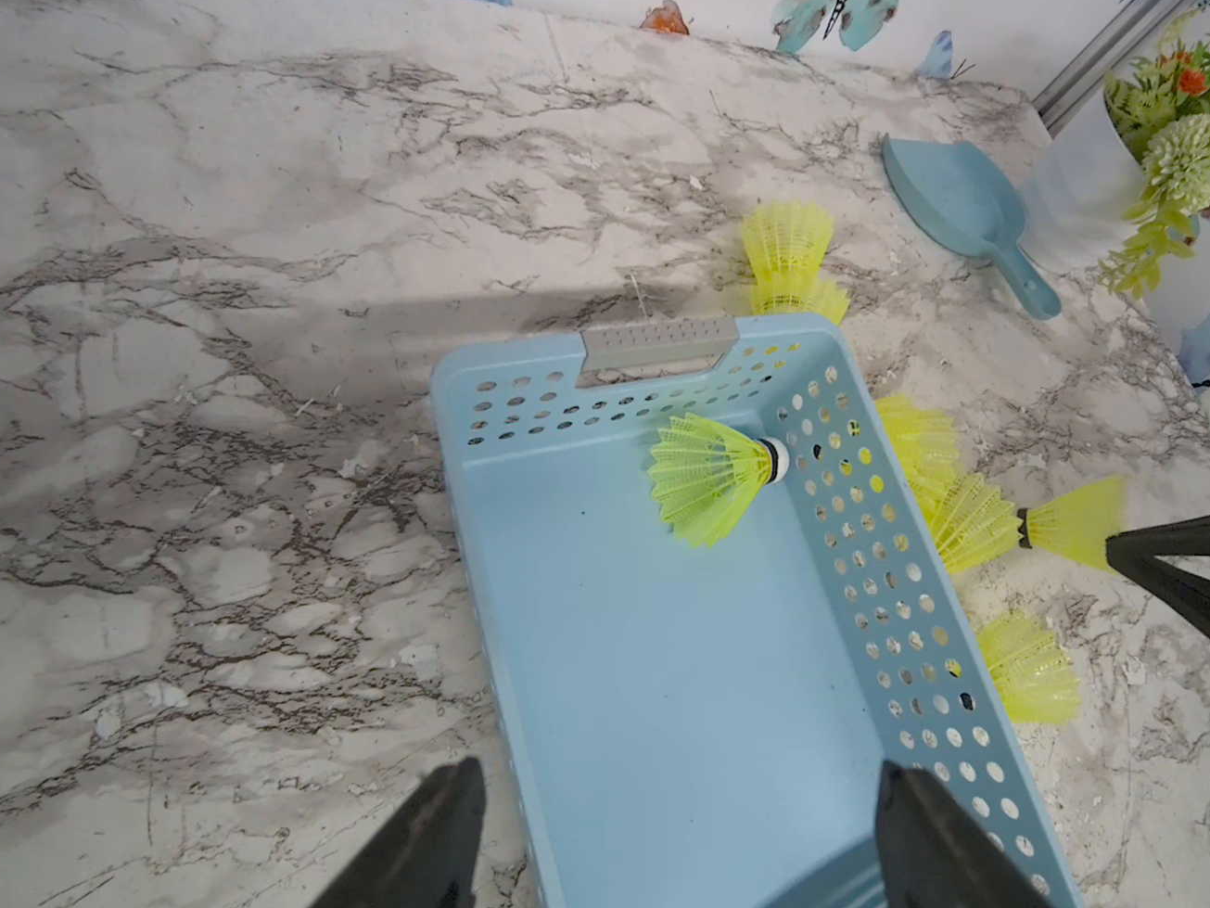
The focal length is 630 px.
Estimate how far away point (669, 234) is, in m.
0.421
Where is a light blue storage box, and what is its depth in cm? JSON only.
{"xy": [713, 684], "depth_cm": 31.6}
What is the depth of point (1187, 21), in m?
0.631
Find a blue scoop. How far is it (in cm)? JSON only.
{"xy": [974, 231], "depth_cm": 55.2}
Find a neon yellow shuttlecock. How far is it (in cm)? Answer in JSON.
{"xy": [713, 466], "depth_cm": 32.9}
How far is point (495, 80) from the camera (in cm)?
41.0
